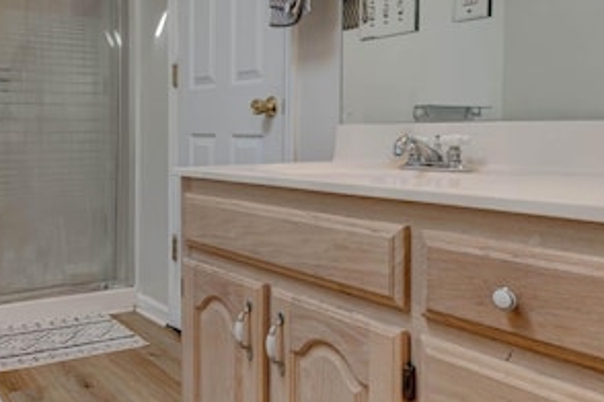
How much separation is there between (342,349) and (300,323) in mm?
111

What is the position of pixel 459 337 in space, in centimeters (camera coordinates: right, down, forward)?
(21, 19, 96)

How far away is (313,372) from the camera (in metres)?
1.19

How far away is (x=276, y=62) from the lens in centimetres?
220

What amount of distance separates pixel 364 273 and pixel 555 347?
31cm

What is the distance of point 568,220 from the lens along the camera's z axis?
0.84m

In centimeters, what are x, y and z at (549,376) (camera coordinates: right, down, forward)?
(29, 21, 86)

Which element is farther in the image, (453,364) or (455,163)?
(455,163)

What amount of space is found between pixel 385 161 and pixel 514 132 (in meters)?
0.37

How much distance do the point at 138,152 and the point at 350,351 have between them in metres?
2.22

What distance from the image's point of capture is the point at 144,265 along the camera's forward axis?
10.1 feet

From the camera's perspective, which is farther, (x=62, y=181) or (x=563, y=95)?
(x=62, y=181)

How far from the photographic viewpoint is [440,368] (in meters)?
0.97

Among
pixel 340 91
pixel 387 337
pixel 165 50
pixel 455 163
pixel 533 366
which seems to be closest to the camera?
pixel 533 366

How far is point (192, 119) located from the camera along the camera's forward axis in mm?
2657

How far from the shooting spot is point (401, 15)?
1.78 meters

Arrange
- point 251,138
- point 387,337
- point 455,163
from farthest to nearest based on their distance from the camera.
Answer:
point 251,138 → point 455,163 → point 387,337

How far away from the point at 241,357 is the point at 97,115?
2064 millimetres

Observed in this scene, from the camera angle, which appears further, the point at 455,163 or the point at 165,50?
the point at 165,50

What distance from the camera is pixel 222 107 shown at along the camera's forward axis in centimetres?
248

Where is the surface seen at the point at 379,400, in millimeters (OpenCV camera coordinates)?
(112, 314, 1055)

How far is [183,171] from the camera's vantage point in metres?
1.54

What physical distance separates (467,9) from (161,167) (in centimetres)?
169
